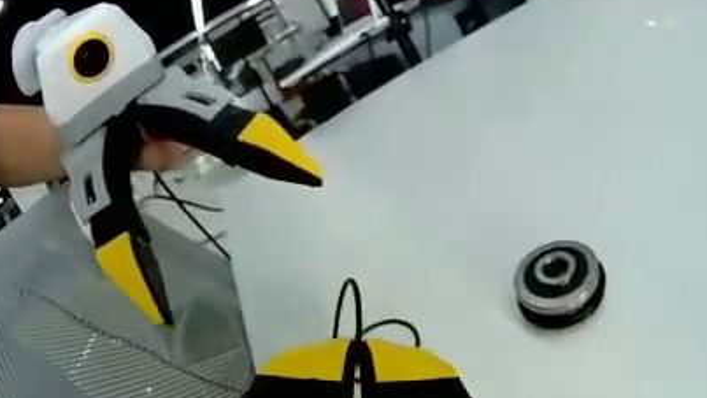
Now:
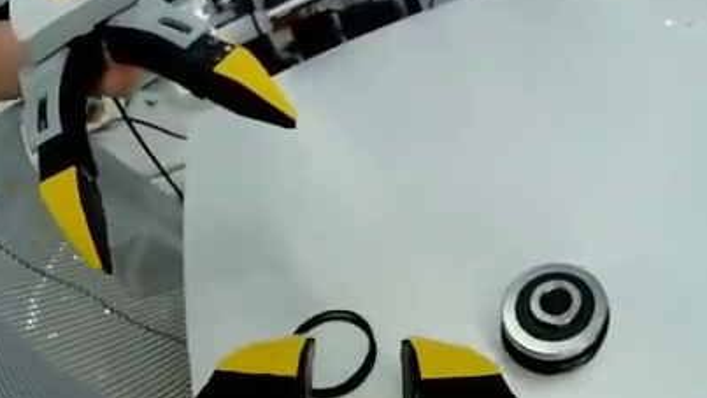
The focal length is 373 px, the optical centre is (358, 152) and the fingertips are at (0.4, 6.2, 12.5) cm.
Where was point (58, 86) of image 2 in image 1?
[101, 163]
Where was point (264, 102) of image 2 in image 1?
[290, 165]
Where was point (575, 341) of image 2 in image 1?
[577, 293]
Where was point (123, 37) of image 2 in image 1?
[154, 114]
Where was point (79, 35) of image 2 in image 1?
[113, 116]
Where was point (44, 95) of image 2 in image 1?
[89, 172]
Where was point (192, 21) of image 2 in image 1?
[214, 93]
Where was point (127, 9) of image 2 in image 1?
[153, 87]
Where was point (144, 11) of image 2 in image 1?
[169, 87]
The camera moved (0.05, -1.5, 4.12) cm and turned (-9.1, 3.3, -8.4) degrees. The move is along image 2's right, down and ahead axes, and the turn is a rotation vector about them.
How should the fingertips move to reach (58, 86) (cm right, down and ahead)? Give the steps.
Match in image 1: (101, 163)
Lens distortion: too large to triangulate
Depth by eye: about 14.1 cm
Right of the camera: about -15.1 cm
Down from the camera: about -3.3 cm
From the fingertips = (right, down, depth) - fingertips = (-15.1, -3.3, 14.1) - (0.4, 6.2, 12.5) = (-15.5, -9.5, 1.6) cm
If I closed now, would that point be between the fingertips? no
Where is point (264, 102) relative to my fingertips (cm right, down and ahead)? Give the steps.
Match in image 1: (290, 165)
Lens distortion: too large to triangulate
Depth by eye: about 16.2 cm
Right of the camera = (x - centre x) * depth / focal length = (264 - 358) * 16.2 / 373 = -4.1 cm
Down from the camera = (y - centre y) * depth / focal length = (102 - 152) * 16.2 / 373 = -2.2 cm
From the fingertips = (right, down, depth) - fingertips = (-4.1, -2.2, 16.2) - (0.4, 6.2, 12.5) = (-4.5, -8.4, 3.7) cm
If I closed now, would that point be between the fingertips? no
